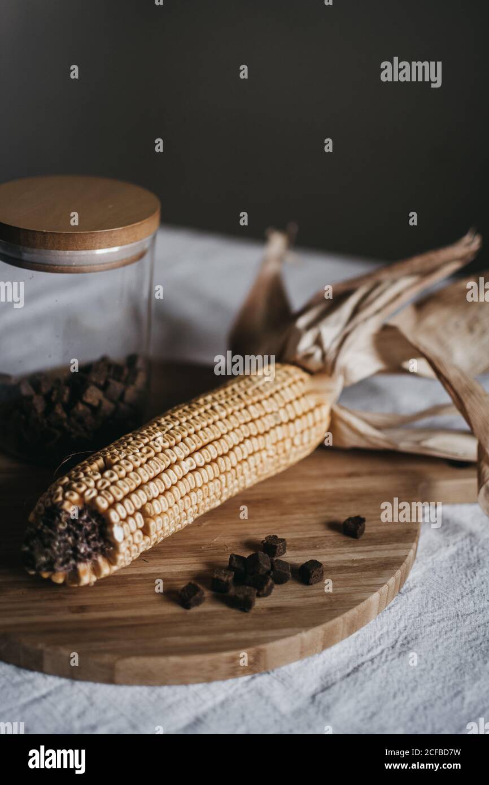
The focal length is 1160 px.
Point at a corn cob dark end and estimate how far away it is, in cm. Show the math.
Position in the image: (64, 540)
Endpoints: (23, 555), (106, 525)
Size in the image = √((106 − 23)² + (555 − 525)²) = 88 px
Physical size ≈ 3.5 cm
Depth = focal length × physical size ÷ size in the image = 1160 × 3.5 ÷ 88 = 46.1 cm
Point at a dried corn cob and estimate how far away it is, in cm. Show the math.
Position in the image: (171, 475)
Endpoints: (25, 559), (312, 392)
Size in the image = √((312 − 25)² + (559 − 392)²) = 332 px
Physical size ≈ 14.3 cm
Depth = focal length × physical size ÷ size in the image = 1160 × 14.3 ÷ 332 = 50.0 cm
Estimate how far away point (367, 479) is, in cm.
57.0
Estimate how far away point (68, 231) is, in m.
0.509
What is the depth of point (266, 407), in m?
0.547
